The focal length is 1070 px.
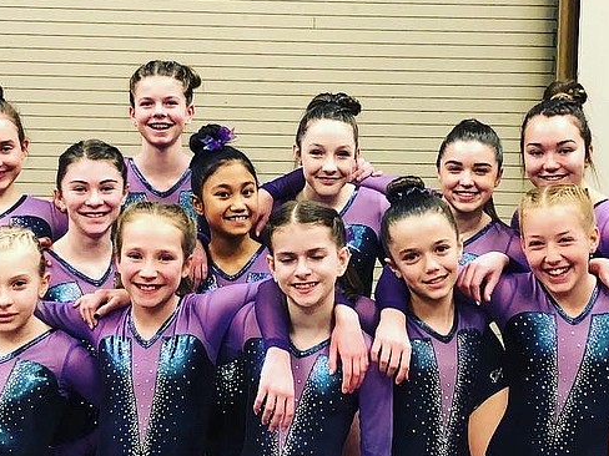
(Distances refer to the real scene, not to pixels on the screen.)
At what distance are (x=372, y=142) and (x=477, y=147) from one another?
2.74m

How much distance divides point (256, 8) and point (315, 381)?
10.9 feet

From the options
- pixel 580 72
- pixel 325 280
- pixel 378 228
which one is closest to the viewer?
pixel 325 280

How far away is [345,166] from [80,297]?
2.41 ft

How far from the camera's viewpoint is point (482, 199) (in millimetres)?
2609

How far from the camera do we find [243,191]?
258 centimetres

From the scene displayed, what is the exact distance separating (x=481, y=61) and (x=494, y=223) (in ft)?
8.94

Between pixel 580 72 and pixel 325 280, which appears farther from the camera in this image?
pixel 580 72

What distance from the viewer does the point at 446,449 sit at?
2.19m

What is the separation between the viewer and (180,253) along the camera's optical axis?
7.38ft

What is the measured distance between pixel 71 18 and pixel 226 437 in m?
3.21

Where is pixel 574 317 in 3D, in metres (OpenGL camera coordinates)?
(0.57, -0.19, -2.26)

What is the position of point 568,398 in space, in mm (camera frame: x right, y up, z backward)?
(558, -359, -2247)

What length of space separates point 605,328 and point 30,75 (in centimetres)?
363

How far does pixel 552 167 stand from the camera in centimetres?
269

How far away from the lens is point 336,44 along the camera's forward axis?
5193 millimetres

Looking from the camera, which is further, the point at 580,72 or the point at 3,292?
the point at 580,72

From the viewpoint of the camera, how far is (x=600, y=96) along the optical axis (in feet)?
15.8

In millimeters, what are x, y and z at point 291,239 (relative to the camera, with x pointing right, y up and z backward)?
(-26, -23, -2144)

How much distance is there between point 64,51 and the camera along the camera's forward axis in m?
5.15

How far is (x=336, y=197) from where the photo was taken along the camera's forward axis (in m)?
2.79

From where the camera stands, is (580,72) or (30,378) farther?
(580,72)

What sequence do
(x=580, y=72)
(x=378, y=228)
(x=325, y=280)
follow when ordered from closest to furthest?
(x=325, y=280) → (x=378, y=228) → (x=580, y=72)
